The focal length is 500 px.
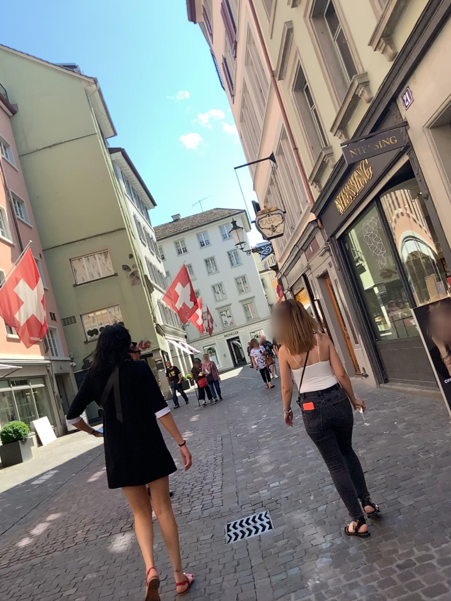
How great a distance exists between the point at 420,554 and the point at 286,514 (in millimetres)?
1371

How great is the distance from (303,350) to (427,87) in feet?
9.43

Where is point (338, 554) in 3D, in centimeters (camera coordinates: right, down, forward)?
(67, 152, 298)

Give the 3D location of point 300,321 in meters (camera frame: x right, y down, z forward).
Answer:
(0.50, 0.15, 3.36)

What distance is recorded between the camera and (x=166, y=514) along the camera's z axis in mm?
3152

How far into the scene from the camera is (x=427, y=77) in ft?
14.9

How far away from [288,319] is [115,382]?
120 centimetres

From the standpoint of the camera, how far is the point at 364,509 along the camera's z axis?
317cm

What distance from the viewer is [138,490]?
3.09 m

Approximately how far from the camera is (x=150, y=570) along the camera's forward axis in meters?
3.01

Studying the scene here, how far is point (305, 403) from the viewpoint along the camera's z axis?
321cm

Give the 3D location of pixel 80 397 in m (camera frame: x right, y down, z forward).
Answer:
(-0.92, 0.61, 3.13)

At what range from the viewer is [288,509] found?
398cm

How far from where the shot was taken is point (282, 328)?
3.39 m

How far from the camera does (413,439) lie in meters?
4.75
